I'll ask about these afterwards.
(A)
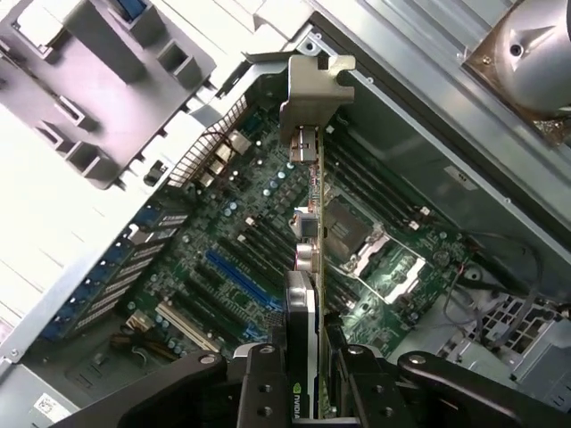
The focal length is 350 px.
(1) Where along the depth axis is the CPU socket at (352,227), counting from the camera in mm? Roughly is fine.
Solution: The camera is 405 millimetres from the CPU socket at (352,227).
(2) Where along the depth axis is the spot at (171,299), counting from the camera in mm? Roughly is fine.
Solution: Close to 401 millimetres.
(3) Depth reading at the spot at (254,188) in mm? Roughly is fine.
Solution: Around 403 millimetres.
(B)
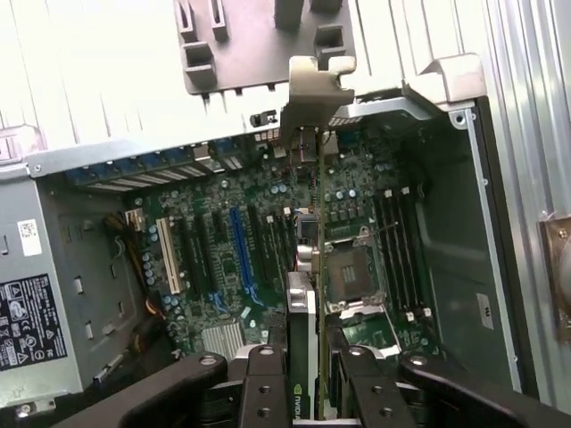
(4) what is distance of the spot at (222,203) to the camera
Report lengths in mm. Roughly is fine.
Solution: Estimated at 402 millimetres.
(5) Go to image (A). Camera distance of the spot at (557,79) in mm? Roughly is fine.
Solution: 378 millimetres from the camera.
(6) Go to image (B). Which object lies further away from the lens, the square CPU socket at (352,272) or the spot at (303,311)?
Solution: The square CPU socket at (352,272) is the more distant one.
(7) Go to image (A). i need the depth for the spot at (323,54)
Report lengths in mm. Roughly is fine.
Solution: I'd say 259 millimetres.
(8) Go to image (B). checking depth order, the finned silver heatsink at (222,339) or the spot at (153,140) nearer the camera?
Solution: The spot at (153,140), by the look of it.
